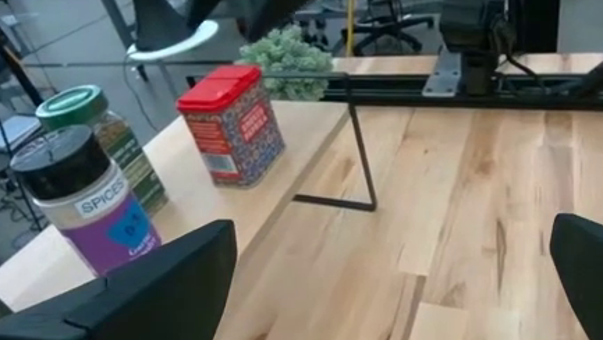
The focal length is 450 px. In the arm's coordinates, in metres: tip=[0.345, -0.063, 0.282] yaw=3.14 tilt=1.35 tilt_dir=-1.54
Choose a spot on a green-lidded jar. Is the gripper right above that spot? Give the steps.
Green-lidded jar: pixel (77, 106)
Spot straight below the gripper: below the image
Gap right in the image ~ -0.205 m
Gap up in the image ~ 0.196 m
Image right, in the arm's axes = (cos(yaw), sin(yaw)) = (cos(3.14), sin(3.14)) = (-1.000, 0.002)
Image up, in the arm's axes = (-sin(yaw), cos(yaw)) = (-0.002, -1.000)
Move = gap right * image right + gap up * image up = -0.205 * (-1.000, 0.002) + 0.196 * (-0.002, -1.000) = (0.205, -0.196) m
Goal = tip + move = (0.345, -0.063) + (0.205, -0.196) = (0.550, -0.259) m
Length of the move = sqrt(0.205**2 + (-0.196)**2) = 0.284 m
Lined up (within 0.02 m)? 0.284 >= 0.02, so no
